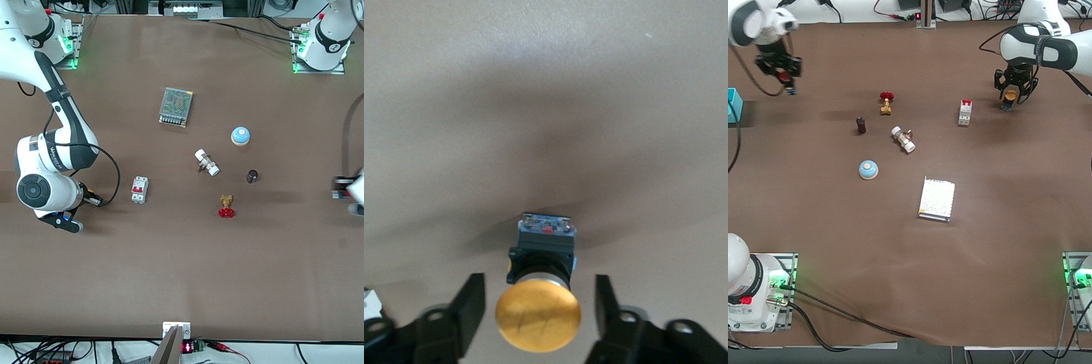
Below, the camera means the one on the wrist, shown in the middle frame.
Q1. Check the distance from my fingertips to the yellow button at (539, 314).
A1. about 3.8 cm

